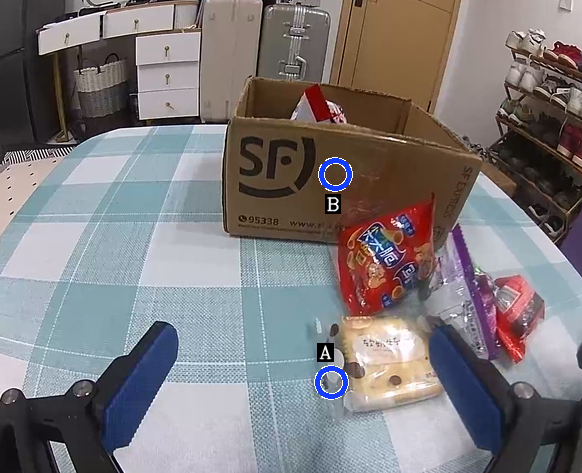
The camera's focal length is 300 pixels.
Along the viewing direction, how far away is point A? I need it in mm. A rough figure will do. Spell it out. One hundred fifty-nine millimetres
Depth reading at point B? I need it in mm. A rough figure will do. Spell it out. Two hundred twelve millimetres
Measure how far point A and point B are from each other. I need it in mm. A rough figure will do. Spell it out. One hundred forty millimetres
